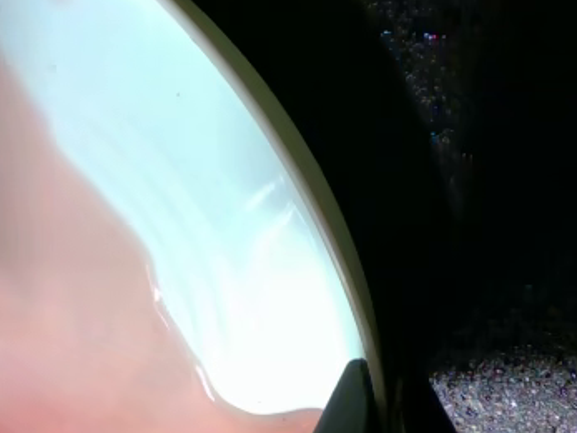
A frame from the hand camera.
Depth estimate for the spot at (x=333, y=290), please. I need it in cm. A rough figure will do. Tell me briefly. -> The depth of the spot at (x=333, y=290) is 10 centimetres.
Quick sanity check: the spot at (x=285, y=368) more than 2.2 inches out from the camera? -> Yes.
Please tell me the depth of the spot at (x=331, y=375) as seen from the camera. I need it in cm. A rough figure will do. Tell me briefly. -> The spot at (x=331, y=375) sits 10 centimetres from the camera.
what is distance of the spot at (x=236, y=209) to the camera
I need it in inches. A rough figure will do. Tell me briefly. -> From where the picture was taken, the spot at (x=236, y=209) is about 4 inches away.
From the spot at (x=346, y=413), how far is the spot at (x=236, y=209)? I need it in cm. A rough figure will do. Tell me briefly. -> A string stretched from the spot at (x=346, y=413) to the spot at (x=236, y=209) would measure 4 centimetres.
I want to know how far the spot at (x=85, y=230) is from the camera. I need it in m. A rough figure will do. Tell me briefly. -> The distance between the lens and the spot at (x=85, y=230) is 0.12 metres.
